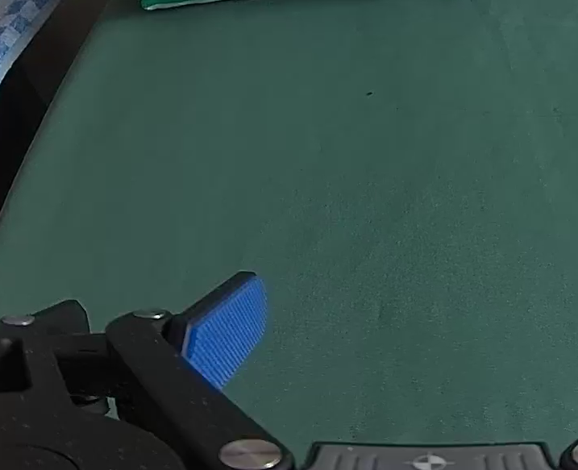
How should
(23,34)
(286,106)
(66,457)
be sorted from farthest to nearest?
1. (23,34)
2. (286,106)
3. (66,457)

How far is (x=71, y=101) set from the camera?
0.40m

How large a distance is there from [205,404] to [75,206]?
0.959ft

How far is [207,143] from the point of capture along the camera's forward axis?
0.34 metres

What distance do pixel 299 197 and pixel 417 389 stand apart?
4.65 inches

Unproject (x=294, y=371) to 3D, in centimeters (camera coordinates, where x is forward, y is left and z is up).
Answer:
(25.3, -0.1, -5.8)

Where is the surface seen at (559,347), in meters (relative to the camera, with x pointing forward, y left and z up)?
(0.229, -0.109, -0.050)

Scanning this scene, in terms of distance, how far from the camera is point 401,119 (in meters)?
0.32

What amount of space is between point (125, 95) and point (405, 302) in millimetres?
240

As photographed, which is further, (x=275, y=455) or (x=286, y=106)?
(x=286, y=106)

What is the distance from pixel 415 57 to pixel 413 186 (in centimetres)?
10.1

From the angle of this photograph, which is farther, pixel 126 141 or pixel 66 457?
pixel 126 141

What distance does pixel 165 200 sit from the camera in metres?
0.33

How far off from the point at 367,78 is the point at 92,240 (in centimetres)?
18.6

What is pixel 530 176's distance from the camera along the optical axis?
0.921 feet

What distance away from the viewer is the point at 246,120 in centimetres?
34.9

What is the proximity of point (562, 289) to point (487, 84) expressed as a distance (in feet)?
0.46

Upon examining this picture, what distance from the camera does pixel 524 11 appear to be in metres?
0.35

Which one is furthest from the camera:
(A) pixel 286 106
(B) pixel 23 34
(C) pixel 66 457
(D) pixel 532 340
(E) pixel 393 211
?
(B) pixel 23 34

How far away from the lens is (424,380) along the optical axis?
0.778 feet

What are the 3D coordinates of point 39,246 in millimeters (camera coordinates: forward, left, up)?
(329, 146, -11)

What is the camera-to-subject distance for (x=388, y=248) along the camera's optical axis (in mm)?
277

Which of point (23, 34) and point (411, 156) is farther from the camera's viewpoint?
point (23, 34)
